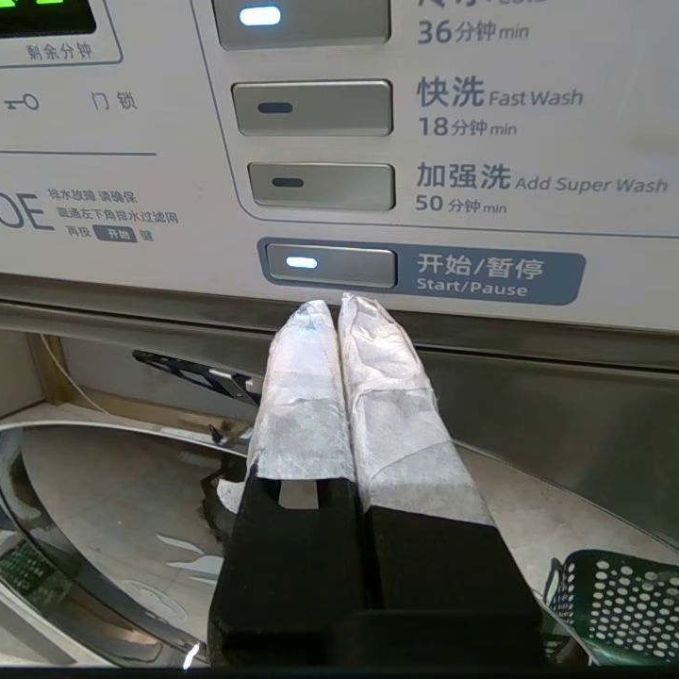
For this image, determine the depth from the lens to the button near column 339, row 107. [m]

Around 0.111 metres.

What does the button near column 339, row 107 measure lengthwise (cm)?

2.9 centimetres.

